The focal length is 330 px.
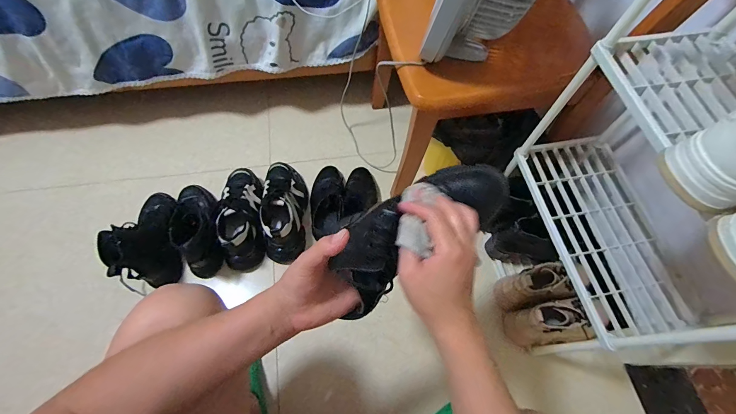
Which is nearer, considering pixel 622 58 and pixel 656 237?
pixel 622 58

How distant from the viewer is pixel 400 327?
79.4 centimetres

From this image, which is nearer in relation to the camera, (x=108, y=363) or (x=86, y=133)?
(x=108, y=363)

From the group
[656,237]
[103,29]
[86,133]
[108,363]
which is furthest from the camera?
[86,133]

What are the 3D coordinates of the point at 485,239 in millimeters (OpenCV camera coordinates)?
(306, 84, 860)

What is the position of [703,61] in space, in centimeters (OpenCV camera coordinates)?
(47.8, -20.7, 46.9)

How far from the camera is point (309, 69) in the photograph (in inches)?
36.19

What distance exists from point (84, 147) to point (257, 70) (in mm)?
599

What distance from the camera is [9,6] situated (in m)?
0.710

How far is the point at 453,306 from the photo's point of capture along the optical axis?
1.008ft

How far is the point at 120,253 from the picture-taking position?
69.2cm

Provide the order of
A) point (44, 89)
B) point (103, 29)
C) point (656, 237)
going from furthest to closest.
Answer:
point (44, 89)
point (103, 29)
point (656, 237)

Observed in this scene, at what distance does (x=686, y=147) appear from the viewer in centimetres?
35.3

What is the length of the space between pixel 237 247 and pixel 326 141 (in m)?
0.405

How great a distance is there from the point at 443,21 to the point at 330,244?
14.64 inches

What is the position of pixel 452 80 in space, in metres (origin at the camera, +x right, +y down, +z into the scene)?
(0.148, -0.220, 0.573)

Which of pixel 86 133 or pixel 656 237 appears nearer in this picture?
pixel 656 237

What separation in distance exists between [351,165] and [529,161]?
1.546 ft

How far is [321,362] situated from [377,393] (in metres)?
0.145

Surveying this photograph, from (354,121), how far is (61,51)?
0.733m

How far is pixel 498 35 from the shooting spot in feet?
1.732

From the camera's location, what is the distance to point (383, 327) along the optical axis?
0.797 metres

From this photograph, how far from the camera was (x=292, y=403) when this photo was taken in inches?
28.65
